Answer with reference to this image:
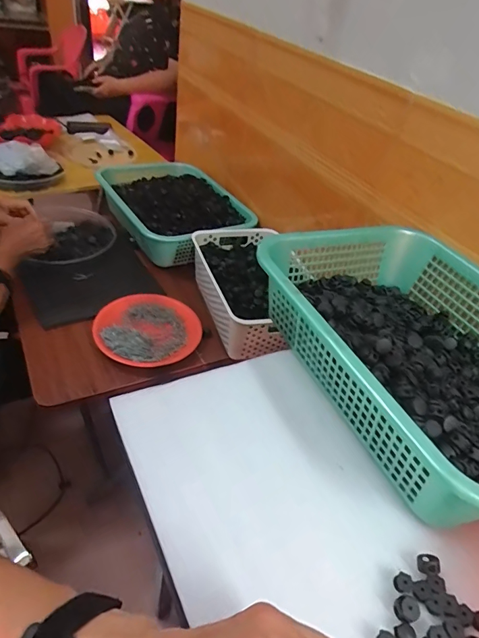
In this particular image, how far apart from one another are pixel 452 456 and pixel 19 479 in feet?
3.27

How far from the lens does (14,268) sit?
0.82 meters

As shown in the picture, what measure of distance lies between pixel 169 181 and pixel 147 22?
103.8cm

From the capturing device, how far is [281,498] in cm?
38.5

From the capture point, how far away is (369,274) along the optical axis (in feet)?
2.12

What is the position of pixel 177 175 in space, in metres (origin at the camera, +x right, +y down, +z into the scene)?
(-0.178, -0.411, 1.216)

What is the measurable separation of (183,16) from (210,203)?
2.452 feet

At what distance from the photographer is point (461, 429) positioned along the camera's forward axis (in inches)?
15.35

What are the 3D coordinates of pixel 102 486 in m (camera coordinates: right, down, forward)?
(-0.347, 0.425, 1.080)

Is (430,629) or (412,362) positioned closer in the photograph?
(430,629)

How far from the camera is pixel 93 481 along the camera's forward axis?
3.532ft

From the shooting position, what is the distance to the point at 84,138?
1.44 meters

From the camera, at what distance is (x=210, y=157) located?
1.51 meters

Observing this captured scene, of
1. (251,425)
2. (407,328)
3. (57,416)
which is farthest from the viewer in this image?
(57,416)

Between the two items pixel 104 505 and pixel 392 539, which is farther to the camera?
pixel 104 505

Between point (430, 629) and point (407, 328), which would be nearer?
point (430, 629)

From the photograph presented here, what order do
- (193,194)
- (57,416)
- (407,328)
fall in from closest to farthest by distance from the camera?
1. (407,328)
2. (193,194)
3. (57,416)

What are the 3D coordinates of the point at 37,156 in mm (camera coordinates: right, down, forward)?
(-527, -425, 1112)

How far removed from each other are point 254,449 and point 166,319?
18.54 inches

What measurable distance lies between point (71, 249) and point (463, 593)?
0.85 metres

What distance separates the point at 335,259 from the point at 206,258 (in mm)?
336

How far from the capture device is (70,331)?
77.3 centimetres

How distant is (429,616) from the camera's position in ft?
1.04
